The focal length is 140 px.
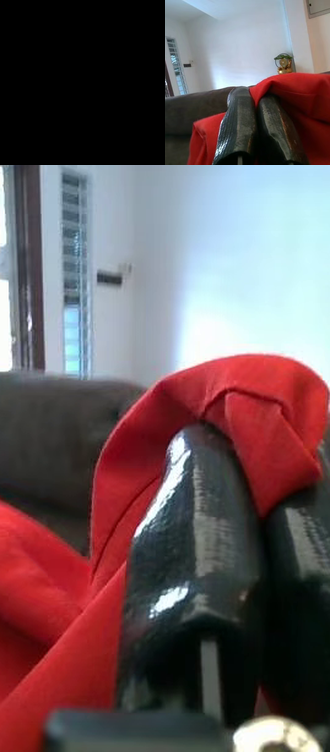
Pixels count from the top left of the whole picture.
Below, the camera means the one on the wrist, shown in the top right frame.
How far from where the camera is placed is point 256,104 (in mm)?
70

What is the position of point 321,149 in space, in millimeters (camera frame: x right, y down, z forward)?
(43, 39, 83)

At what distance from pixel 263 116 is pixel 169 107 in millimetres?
879

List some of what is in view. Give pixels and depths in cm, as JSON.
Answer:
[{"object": "red cloth", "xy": [303, 96], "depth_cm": 7.6}]

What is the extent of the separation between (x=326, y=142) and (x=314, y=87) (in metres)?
0.033

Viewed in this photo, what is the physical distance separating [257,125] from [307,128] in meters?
0.040

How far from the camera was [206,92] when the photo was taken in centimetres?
78.2

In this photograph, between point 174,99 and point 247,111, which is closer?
point 247,111

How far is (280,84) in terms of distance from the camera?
0.249ft

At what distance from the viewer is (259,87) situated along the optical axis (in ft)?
0.251

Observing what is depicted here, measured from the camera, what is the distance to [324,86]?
80 millimetres

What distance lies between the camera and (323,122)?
8.4 centimetres

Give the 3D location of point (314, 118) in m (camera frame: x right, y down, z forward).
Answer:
(0.040, 0.021, 0.084)

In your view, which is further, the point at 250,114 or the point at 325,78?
the point at 325,78

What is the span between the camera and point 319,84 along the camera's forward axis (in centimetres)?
8.0

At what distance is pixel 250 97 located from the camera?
7.2 cm

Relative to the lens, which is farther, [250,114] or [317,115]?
[317,115]
